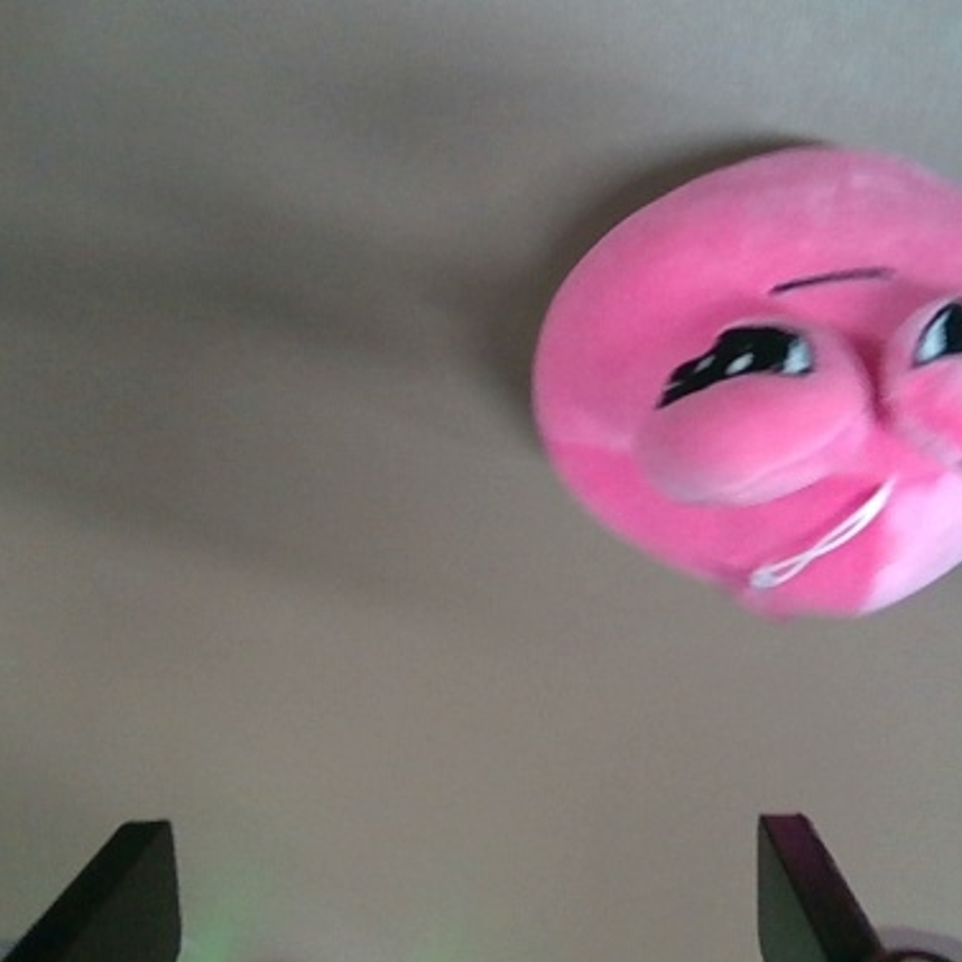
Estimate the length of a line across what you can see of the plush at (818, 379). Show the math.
Real size ≈ 14.8 cm
Edges: (700, 177), (934, 578)
Size in the image = √((934 - 700)² + (578 - 177)²) = 464 px
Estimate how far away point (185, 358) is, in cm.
43.7
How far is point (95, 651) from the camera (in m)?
0.51
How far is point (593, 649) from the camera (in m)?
0.49
